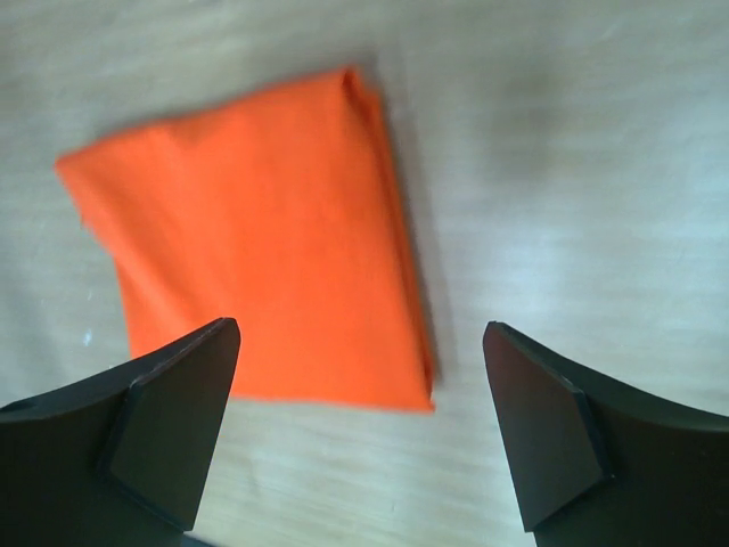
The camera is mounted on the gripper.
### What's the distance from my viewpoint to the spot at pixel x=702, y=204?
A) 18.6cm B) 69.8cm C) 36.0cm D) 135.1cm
A

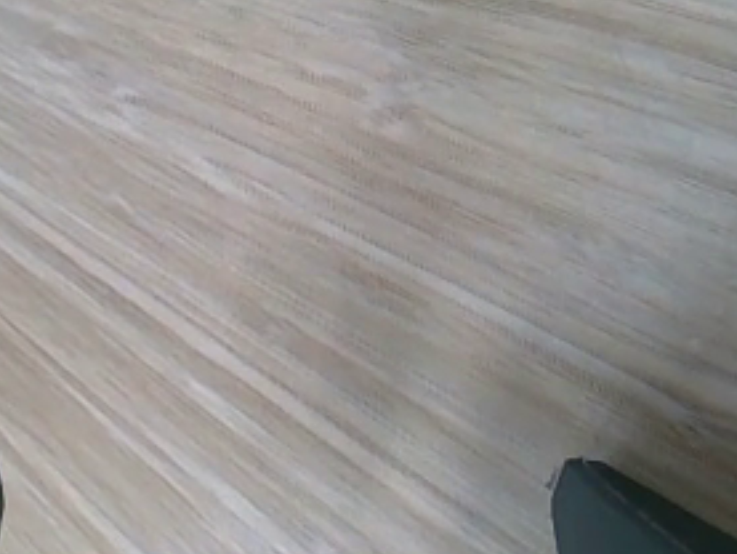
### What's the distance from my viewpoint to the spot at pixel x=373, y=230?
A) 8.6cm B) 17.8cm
B

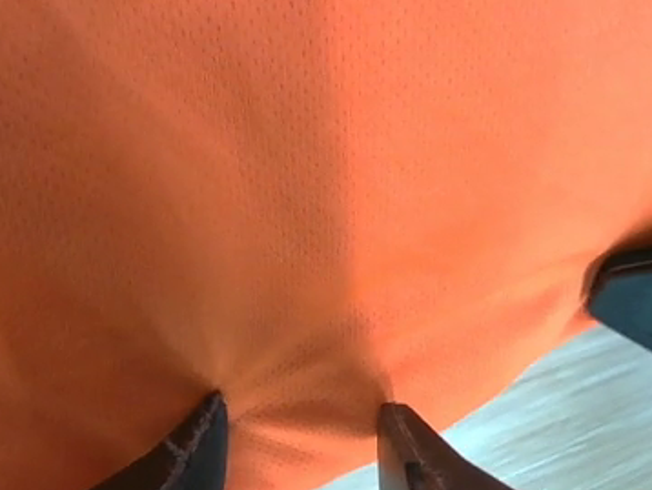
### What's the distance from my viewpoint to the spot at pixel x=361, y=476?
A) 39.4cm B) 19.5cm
B

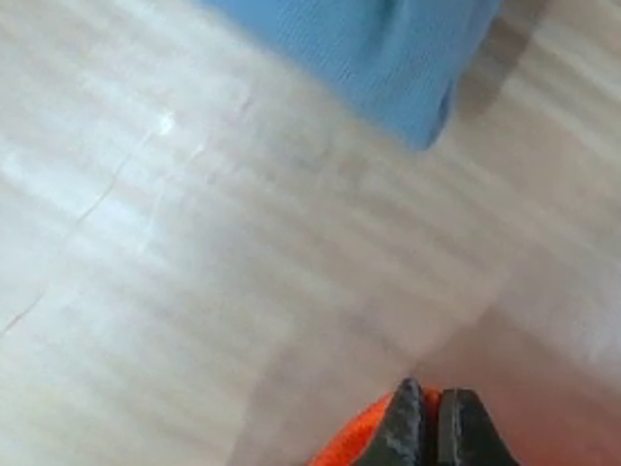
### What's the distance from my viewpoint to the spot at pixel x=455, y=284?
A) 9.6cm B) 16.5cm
B

